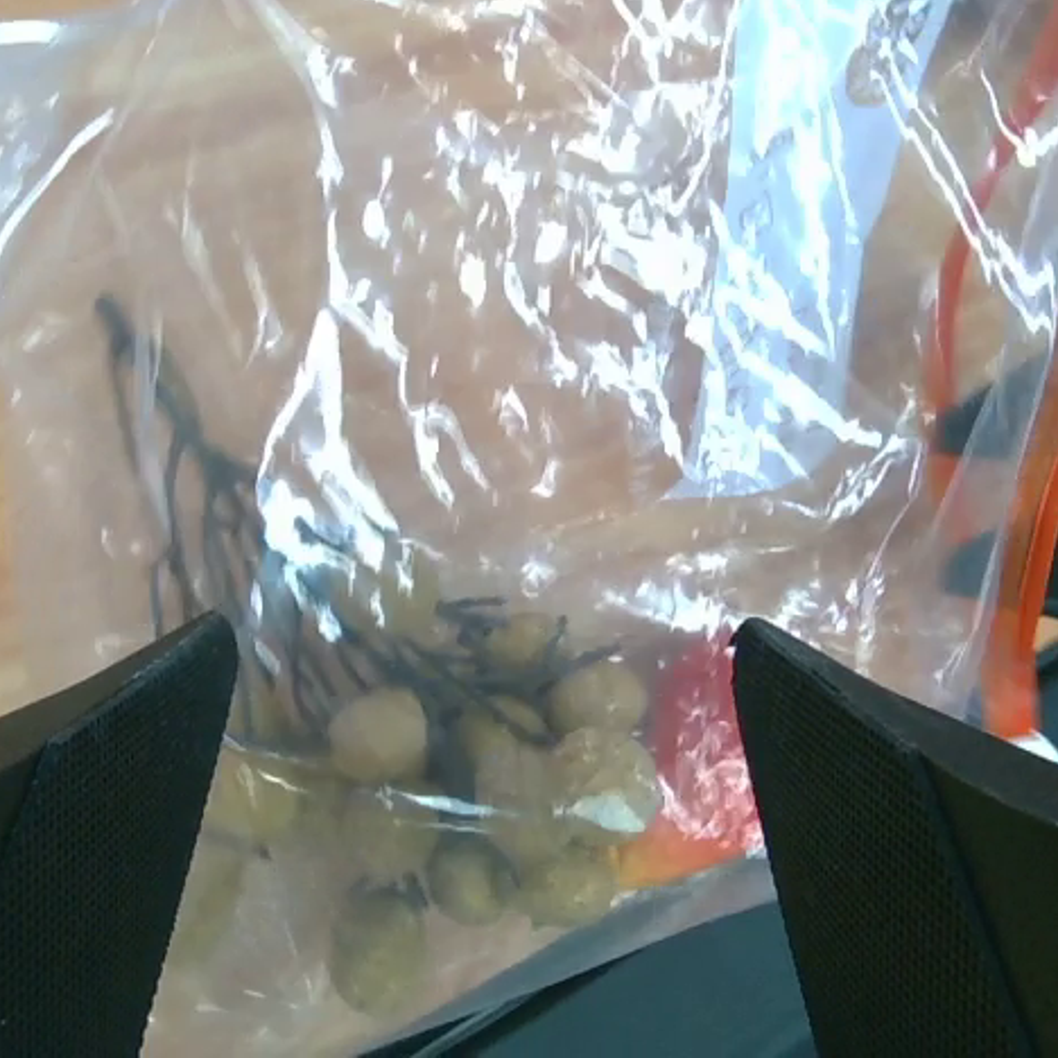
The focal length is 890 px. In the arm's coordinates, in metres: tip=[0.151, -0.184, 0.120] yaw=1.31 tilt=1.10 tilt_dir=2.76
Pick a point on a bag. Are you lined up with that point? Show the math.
Bag: pixel (498, 335)
Spot straight below the gripper: (405, 675)
Gap right in the image ≈ 0.024 m
Gap up in the image ≈ 0.103 m
Image right, in the arm's axes = (cos(yaw), sin(yaw)) = (cos(1.31), sin(1.31)) = (0.258, 0.966)
Image up, in the arm's axes = (-sin(yaw), cos(yaw)) = (-0.966, 0.258)
Move = gap right · image right + gap up · image up = 0.024 · (0.258, 0.966) + 0.103 · (-0.966, 0.258) = (-0.093, 0.050) m
Goal = tip + move = (0.151, -0.184) + (-0.093, 0.050) = (0.058, -0.134) m
Length of the move = √((-0.093)² + 0.050²) = 0.106 m
Lined up (within 0.02 m)? 0.106 ≥ 0.02, so no
